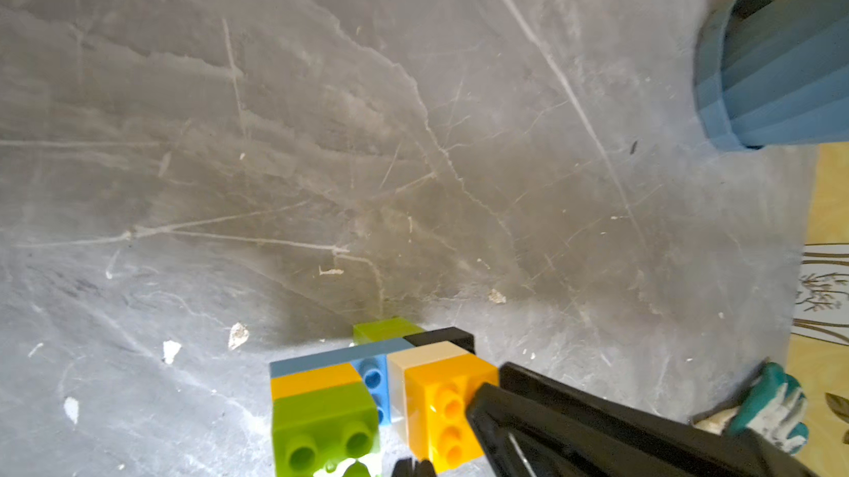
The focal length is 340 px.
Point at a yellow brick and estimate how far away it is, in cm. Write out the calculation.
Location: (324, 378)
Edges: (271, 389), (356, 371)
Apparent span = sqrt((356 - 271)^2 + (389 - 371)^2) = 87 px
Real span ≈ 3.1 cm
Depth = focal length * real span / apparent span = 340 * 3.1 / 87 = 12.1 cm
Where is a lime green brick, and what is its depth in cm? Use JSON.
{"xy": [369, 329], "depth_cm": 19.3}
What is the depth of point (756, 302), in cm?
40.8
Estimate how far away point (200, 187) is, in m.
0.165
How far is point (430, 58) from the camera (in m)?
0.208
